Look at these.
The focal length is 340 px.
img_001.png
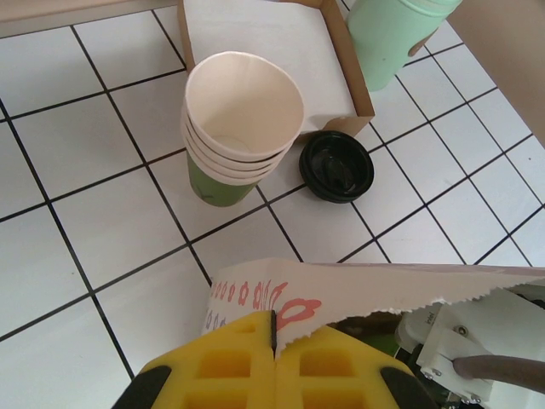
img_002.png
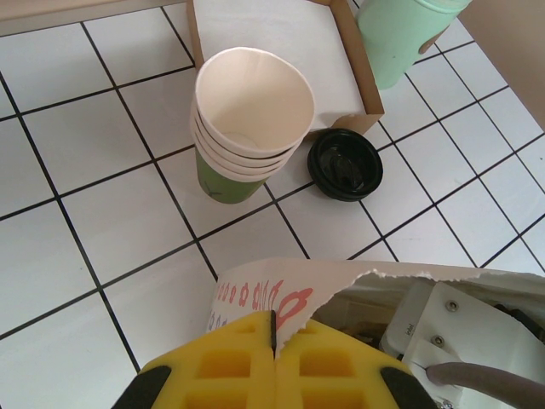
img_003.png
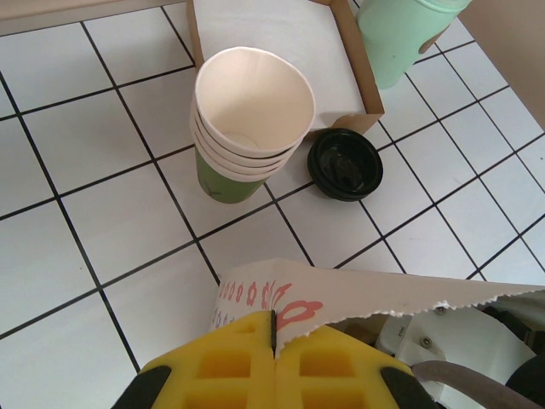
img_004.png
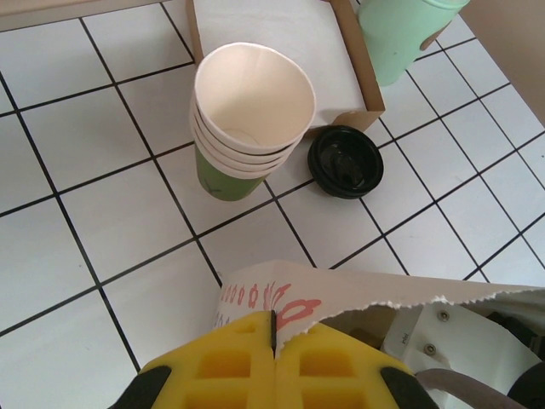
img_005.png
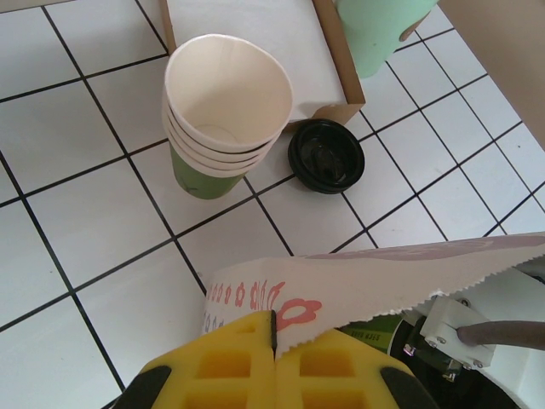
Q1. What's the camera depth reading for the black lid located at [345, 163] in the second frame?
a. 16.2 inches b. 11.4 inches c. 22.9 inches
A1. a

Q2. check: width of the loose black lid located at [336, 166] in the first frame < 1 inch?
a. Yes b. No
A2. b

